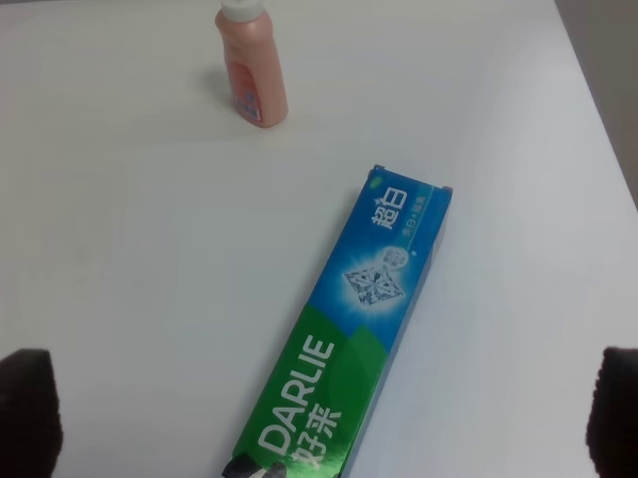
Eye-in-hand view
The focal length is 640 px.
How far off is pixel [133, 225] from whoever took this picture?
Around 45.8 centimeters.
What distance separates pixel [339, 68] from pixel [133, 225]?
Around 22.3 centimeters.
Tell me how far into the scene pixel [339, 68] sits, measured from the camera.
Around 55.2 centimeters.
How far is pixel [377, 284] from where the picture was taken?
Around 36.2 centimeters.
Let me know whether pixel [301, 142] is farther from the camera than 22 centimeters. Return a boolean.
True
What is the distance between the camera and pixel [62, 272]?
Around 43.6 centimeters.
